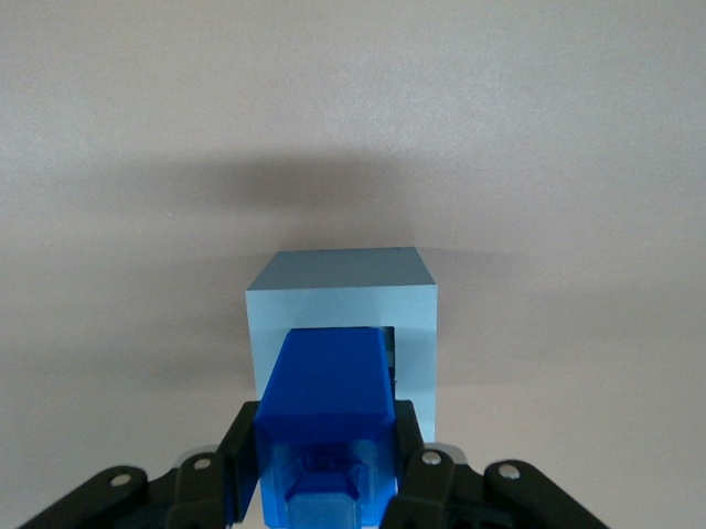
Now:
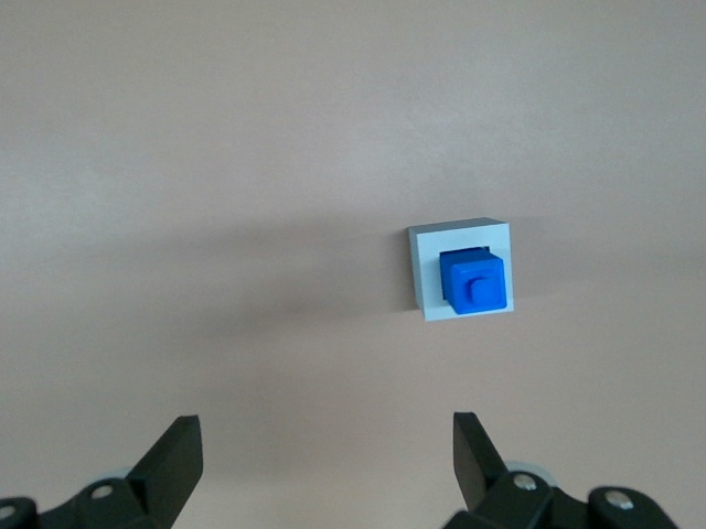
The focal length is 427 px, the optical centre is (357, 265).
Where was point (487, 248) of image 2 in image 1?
[386, 328]
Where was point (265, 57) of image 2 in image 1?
out of view
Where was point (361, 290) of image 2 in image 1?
[193, 349]
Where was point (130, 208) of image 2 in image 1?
out of view
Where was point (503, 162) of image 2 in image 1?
[456, 150]
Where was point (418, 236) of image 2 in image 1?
[247, 294]
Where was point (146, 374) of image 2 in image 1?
out of view
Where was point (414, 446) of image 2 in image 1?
out of view
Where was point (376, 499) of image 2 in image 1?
out of view
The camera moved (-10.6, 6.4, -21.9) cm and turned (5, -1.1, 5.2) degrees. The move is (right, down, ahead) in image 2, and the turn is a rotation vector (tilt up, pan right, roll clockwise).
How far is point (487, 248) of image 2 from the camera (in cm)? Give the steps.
In image 1: (386, 328)
Lens distortion: small
With the camera's turn undone = (386, 328) rotated by (-5, 1.1, -5.2) degrees = (402, 363)
Parallax in y = 363 - 248 = 115 px
Pixels from centre = 363 - 265 = 98 px
Depth = (focal length × move down - pixels from centre × move ahead) / parallax = (427 × 6.4 - 98 × (-21.9)) / 115 = (2732.8 - (-2146.2)) / 115 = 4879 / 115 = 42.4 cm
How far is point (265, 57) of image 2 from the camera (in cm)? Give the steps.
In image 1: out of view, so can't triangulate
Estimated depth ≈ 46.4 cm
